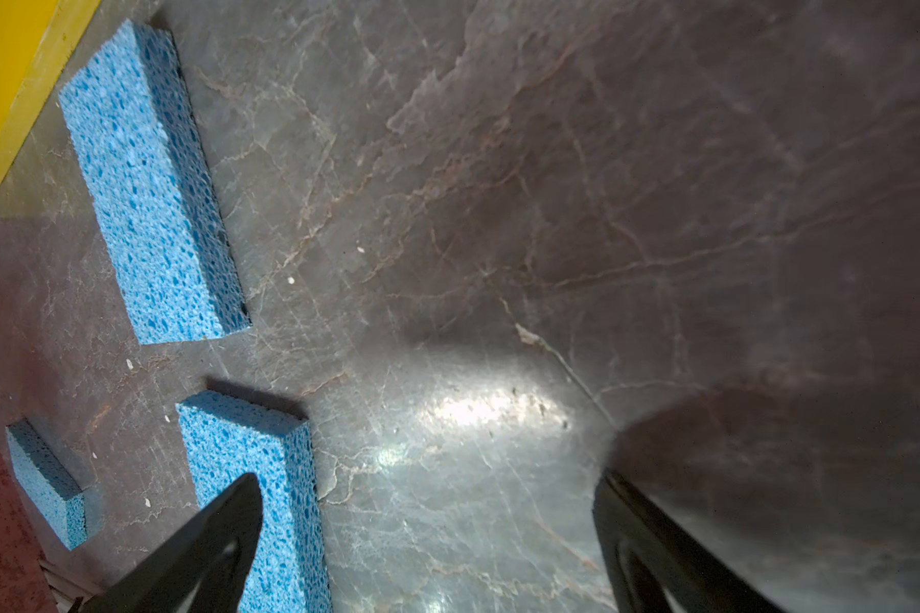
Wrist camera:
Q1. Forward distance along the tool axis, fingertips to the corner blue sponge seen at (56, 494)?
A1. 15.9cm

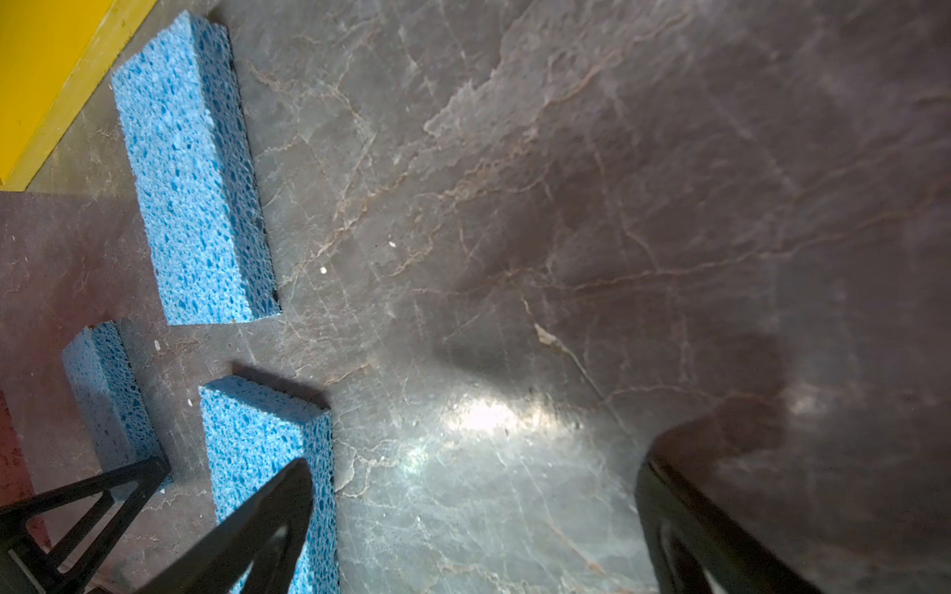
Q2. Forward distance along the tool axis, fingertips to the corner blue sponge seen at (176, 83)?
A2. 10.4cm

